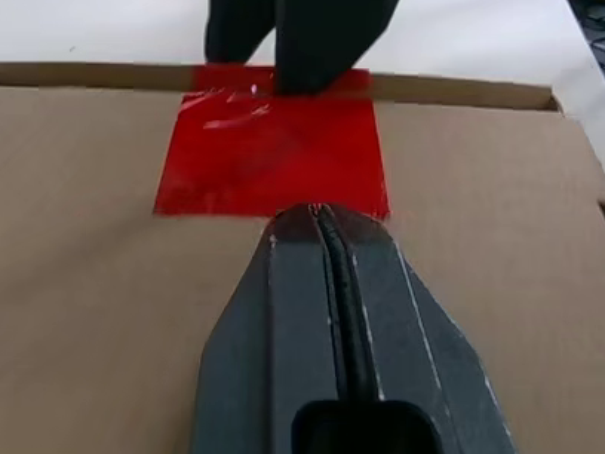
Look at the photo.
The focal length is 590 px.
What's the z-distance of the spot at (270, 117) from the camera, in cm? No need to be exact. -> 13
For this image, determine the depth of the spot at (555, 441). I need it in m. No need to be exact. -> 0.09
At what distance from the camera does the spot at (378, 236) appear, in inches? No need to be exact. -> 3
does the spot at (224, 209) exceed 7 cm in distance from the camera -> Yes
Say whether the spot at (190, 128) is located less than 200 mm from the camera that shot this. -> Yes
